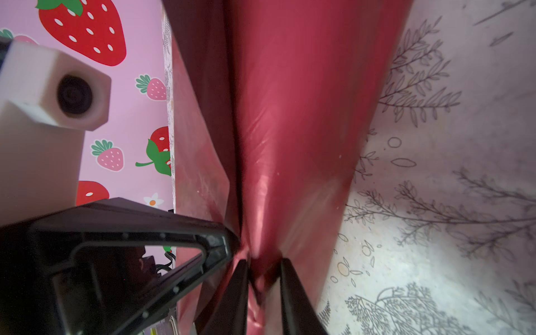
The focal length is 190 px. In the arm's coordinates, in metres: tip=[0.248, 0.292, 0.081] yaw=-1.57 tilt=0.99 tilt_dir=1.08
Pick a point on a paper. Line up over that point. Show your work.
Paper: at (432, 269)
Where the gripper would land: (263, 270)
Error right in the image ≈ 0.051 m
Error up in the image ≈ -0.001 m
Image right, in the arm's axes = (cos(yaw), sin(yaw)) = (cos(-1.57), sin(-1.57)) = (0.001, -1.000)
Image up, in the arm's axes = (-sin(yaw), cos(yaw)) = (1.000, 0.001)
Move = error right * image right + error up * image up = 0.051 * (0.001, -1.000) + (-0.001) * (1.000, 0.001) = (-0.001, -0.051) m
New position = tip + move = (0.248, 0.292) + (-0.001, -0.051) = (0.247, 0.241) m
Distance to move = sqrt((-0.001)^2 + (-0.051)^2) = 0.051 m
Lined up to begin with (within 0.02 m)? 0.051 >= 0.02, so no
